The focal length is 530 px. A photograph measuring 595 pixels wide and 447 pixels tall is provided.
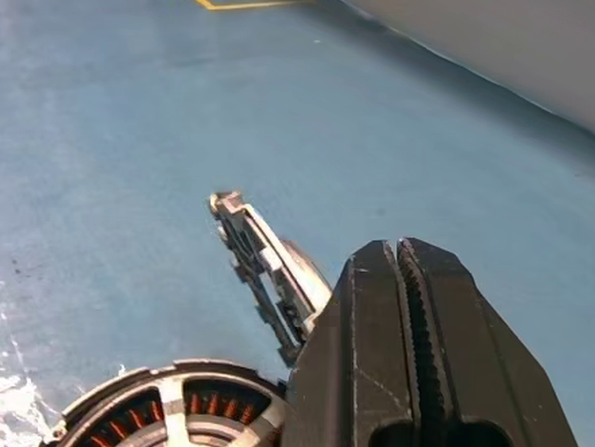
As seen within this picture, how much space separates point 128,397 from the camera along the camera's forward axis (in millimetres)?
173

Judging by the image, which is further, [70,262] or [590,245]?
[590,245]

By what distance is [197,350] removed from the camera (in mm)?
238

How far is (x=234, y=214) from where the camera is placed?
141 millimetres

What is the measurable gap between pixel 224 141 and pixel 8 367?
214 mm

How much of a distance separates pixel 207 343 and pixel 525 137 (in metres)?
0.350

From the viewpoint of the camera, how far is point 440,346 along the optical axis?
0.218ft

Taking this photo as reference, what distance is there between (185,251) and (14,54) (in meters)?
0.308

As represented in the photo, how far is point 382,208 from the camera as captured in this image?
343mm

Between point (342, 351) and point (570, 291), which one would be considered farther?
point (570, 291)

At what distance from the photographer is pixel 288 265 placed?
11.1 centimetres

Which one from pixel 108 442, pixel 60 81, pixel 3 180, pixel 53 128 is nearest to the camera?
pixel 108 442

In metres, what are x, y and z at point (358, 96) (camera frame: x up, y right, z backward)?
(0.117, 0.057, -0.484)

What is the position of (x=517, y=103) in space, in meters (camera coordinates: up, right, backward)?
(0.121, 0.221, -0.515)

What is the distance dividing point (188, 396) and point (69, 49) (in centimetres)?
41.9

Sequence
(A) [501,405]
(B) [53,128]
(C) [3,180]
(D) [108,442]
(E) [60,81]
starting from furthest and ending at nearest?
(E) [60,81], (B) [53,128], (C) [3,180], (D) [108,442], (A) [501,405]

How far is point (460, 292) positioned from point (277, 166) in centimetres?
30.2

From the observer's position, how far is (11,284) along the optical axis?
0.846 ft

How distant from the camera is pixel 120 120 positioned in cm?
39.6

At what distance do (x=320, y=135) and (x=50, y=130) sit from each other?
0.632ft

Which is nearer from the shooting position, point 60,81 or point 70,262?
point 70,262

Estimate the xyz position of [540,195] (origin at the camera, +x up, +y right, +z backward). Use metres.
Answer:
(0.021, 0.180, -0.381)

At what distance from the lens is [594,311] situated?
0.930ft
